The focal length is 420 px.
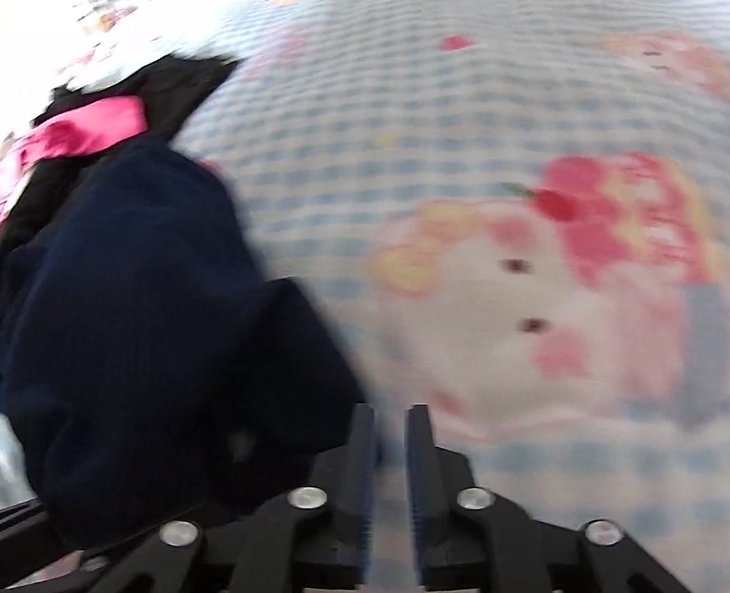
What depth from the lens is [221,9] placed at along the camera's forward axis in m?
0.724

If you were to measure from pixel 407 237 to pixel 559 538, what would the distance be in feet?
0.665

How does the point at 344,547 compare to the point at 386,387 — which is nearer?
the point at 344,547

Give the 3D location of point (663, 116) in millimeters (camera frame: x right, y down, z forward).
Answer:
(245, -153, 258)

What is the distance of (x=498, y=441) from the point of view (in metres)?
0.170

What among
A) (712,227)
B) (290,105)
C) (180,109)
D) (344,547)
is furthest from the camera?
(180,109)

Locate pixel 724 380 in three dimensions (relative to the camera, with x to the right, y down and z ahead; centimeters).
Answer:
(17.8, 4.1, 14.7)

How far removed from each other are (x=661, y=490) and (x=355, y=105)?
1.211ft

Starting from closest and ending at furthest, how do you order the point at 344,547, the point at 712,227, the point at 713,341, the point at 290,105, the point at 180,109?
the point at 344,547
the point at 713,341
the point at 712,227
the point at 290,105
the point at 180,109

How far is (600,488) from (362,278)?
0.167 metres

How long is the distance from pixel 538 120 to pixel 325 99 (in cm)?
20.2

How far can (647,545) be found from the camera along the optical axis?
0.392 ft

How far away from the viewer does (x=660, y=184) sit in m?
0.226

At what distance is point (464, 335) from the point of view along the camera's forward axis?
0.206 meters

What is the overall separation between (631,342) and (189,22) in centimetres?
103.6

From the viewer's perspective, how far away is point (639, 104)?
0.272 m

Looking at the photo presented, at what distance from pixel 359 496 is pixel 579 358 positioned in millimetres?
147

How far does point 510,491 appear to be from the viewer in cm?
15.4

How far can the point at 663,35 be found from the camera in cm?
32.1

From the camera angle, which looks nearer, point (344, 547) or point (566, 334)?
point (344, 547)

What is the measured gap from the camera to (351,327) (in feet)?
0.735

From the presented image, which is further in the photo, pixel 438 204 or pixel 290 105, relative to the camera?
pixel 290 105

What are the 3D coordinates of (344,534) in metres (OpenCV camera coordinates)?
(-0.005, 0.046, 0.072)
